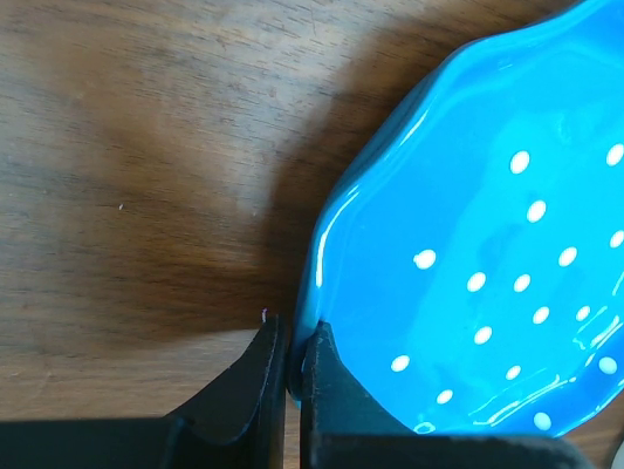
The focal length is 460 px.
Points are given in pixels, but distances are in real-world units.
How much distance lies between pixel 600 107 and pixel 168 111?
0.138 meters

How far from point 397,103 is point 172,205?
0.071m

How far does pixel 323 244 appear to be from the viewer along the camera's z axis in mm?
124

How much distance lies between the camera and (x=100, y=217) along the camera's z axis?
121 mm

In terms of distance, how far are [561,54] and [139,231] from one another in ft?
0.438

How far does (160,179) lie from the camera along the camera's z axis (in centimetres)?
12.2

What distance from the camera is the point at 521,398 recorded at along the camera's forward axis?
0.715 ft

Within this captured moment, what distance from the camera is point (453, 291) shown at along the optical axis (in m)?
0.167

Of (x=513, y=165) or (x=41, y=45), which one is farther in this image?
(x=513, y=165)

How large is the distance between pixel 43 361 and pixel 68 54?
8.6cm

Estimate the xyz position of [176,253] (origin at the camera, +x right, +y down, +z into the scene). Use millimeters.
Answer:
(-39, 6, 132)

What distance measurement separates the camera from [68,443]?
0.032m

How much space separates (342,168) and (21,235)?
0.088 m

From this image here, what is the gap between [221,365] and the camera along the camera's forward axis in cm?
15.6

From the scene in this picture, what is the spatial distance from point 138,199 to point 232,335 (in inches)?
2.19

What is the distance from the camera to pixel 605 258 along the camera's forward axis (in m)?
0.190

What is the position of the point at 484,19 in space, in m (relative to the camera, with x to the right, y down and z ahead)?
(0.050, -0.062, 0.133)

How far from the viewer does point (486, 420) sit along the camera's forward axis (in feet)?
0.704

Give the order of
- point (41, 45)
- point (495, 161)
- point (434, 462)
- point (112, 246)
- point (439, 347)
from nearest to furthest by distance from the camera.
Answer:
point (434, 462) < point (41, 45) < point (112, 246) < point (495, 161) < point (439, 347)

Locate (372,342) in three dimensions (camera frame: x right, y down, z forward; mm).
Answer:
(22, 40, 165)

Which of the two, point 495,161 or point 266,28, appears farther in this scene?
point 495,161

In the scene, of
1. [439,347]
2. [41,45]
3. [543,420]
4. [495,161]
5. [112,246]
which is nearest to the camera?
[41,45]
